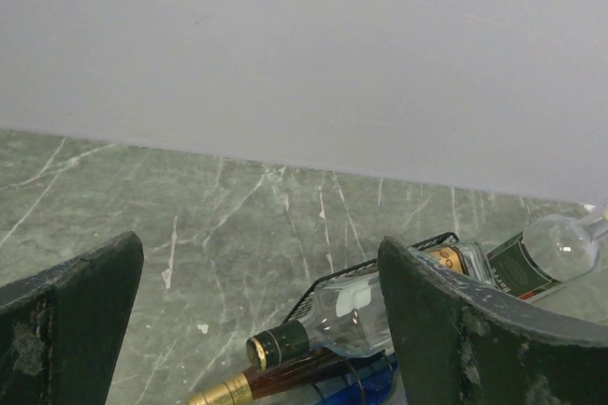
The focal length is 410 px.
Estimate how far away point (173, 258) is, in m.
0.518
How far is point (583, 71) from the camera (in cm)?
56.7
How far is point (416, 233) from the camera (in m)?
0.660
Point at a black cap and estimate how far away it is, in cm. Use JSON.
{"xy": [277, 345], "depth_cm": 32.4}
